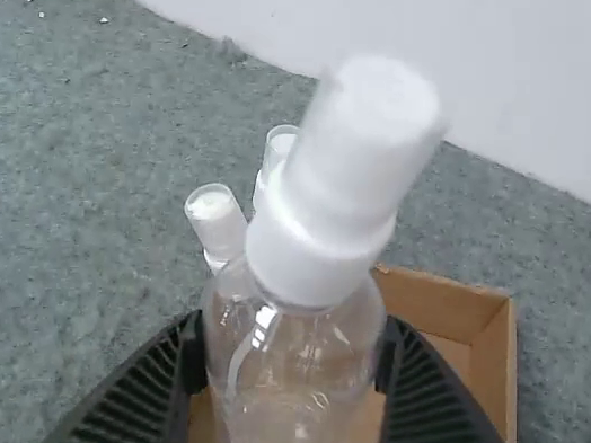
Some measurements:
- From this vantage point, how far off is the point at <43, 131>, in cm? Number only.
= 42.3
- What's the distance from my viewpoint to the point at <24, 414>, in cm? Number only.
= 28.1
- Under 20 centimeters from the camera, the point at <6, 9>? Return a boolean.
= false
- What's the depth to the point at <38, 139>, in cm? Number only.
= 41.7
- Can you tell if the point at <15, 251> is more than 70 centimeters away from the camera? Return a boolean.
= false
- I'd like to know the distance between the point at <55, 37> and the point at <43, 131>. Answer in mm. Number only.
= 136
